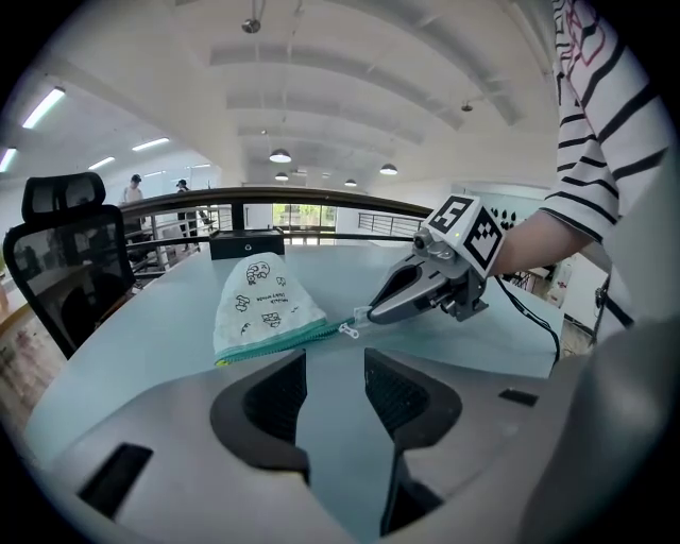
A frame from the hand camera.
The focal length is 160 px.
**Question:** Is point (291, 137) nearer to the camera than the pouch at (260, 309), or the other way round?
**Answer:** the pouch at (260, 309)

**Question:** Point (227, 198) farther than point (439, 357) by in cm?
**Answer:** 43.2 centimeters

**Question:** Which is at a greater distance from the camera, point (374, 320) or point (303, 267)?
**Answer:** point (303, 267)

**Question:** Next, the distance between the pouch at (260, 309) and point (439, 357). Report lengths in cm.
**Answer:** 24.5 centimeters

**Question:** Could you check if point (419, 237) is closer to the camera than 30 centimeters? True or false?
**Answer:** true

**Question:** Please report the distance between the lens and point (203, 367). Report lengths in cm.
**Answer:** 13.6 centimeters

